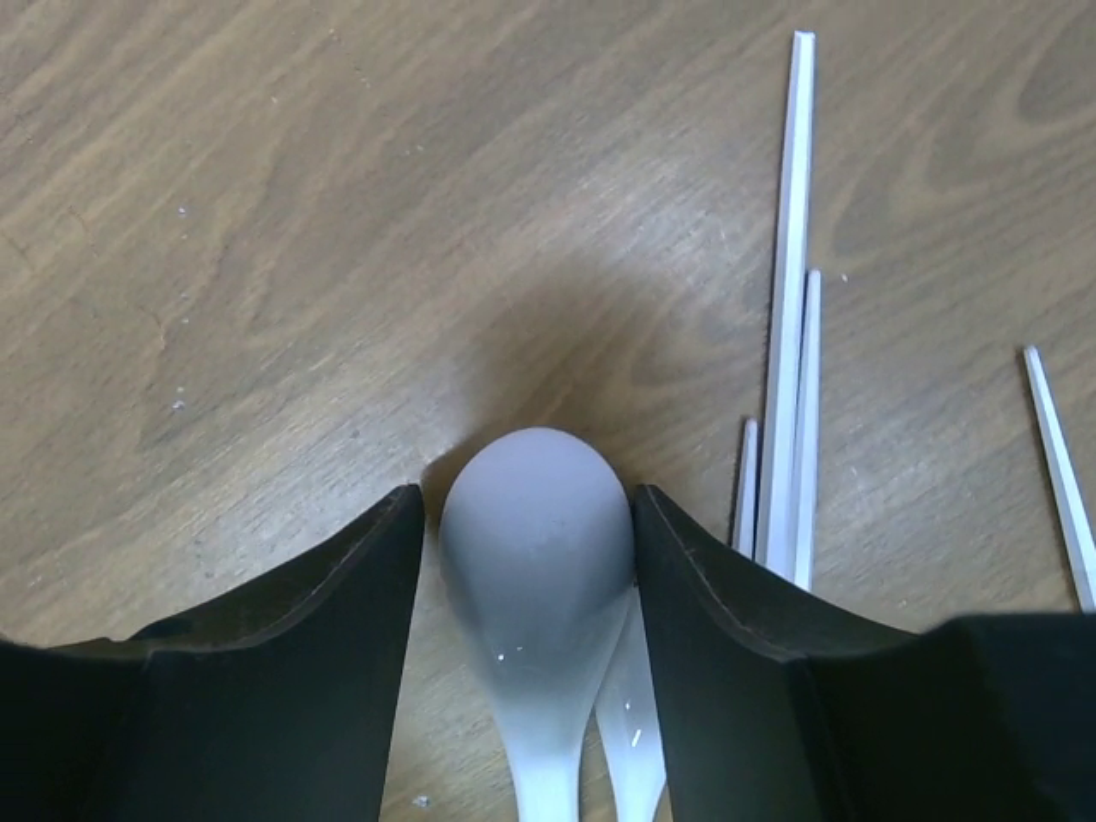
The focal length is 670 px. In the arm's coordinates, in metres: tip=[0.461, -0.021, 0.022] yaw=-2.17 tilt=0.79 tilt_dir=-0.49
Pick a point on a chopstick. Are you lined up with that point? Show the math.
Chopstick: pixel (1067, 492)
Where the gripper would land, going straight down: (525, 503)
Error right in the image ≈ 0.117 m
Error up in the image ≈ 0.002 m
Image right, in the arm's axes = (cos(yaw), sin(yaw)) = (cos(-2.17), sin(-2.17)) = (-0.564, -0.826)
Image up, in the arm's axes = (-sin(yaw), cos(yaw)) = (0.826, -0.564)
Move = error right * image right + error up * image up = 0.117 * (-0.564, -0.826) + 0.002 * (0.826, -0.564) = (-0.064, -0.098) m
New position = tip + move = (0.461, -0.021) + (-0.064, -0.098) = (0.397, -0.119) m
Distance to move = sqrt((-0.064)^2 + (-0.098)^2) = 0.117 m
Lined up (within 0.02 m)? 0.117 >= 0.02, so no
